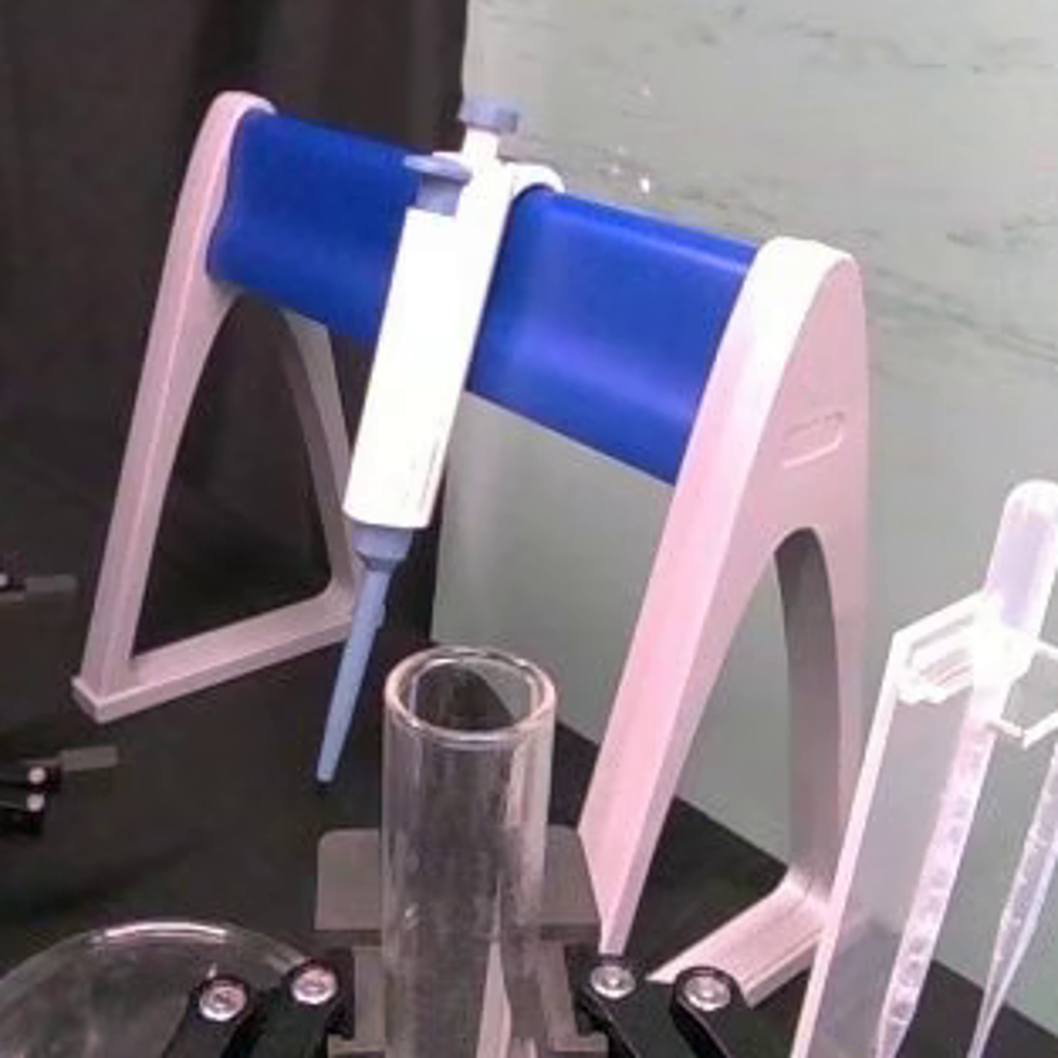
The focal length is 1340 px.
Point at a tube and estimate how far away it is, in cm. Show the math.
Position in the image: (454, 1042)
Edge pixels: (384, 896), (543, 900)
Span in pixels = √((543 − 384)² + (900 − 896)²) = 159 px
Physical span ≈ 1.7 cm
Distance = focal length × physical span ÷ span in pixels = 1340 × 1.7 ÷ 159 = 14.3 cm
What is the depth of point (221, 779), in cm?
58.5
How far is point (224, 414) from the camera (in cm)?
100.2
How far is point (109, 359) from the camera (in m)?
0.949
